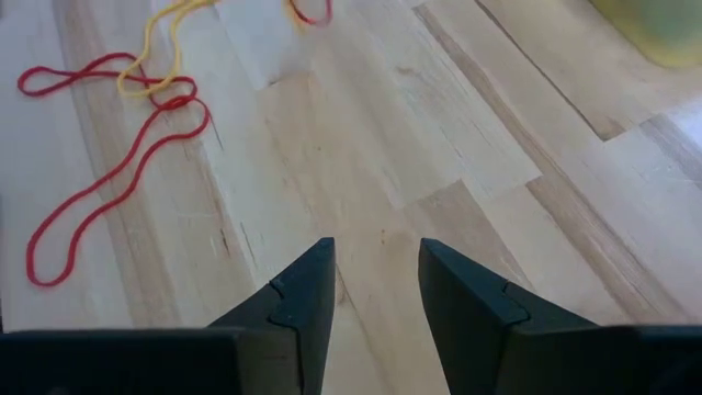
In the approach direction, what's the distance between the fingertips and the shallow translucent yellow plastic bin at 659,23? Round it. approximately 17 cm
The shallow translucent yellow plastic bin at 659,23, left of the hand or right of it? right
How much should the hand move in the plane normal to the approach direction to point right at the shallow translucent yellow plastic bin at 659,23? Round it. right 20 cm / up 8 cm
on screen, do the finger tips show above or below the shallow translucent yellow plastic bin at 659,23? below
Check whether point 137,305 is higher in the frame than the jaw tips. no
